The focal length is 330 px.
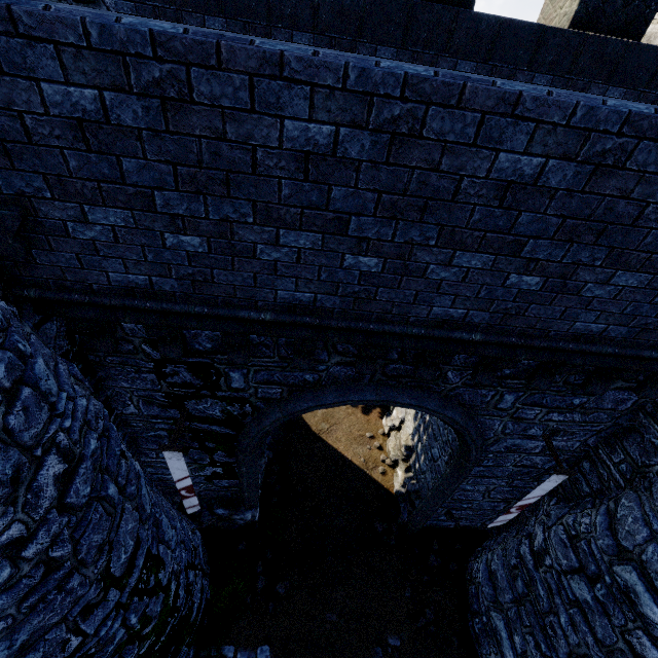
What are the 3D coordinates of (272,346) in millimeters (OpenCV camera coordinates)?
(-874, 280, 5129)

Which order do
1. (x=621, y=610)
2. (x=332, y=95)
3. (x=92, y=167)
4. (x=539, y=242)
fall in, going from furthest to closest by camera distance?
(x=621, y=610) → (x=539, y=242) → (x=92, y=167) → (x=332, y=95)

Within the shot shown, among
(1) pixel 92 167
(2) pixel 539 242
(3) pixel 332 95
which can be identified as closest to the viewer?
(3) pixel 332 95

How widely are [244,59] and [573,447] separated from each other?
891cm

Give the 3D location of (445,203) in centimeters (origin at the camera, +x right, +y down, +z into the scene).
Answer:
(112, -121, 317)

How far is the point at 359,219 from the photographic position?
3.27 m

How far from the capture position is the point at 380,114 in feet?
8.82

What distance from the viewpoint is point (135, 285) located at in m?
3.78

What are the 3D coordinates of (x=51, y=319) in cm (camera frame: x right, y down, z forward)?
(-372, -13, 441)

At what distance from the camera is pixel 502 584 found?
8.38 metres

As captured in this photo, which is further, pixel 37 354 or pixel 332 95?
pixel 37 354

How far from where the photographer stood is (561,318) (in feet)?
13.5

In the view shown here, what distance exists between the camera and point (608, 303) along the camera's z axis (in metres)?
3.97

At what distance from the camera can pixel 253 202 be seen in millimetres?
3154

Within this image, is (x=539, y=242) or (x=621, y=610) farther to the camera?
(x=621, y=610)

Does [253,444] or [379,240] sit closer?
[379,240]

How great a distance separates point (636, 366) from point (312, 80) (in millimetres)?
5721

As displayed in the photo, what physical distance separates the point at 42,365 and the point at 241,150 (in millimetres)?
3028

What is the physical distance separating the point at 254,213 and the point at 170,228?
2.92 feet

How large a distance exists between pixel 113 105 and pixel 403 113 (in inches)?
92.0

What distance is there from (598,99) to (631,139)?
492mm

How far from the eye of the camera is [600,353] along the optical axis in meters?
4.47

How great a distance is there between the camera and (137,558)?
4.88m
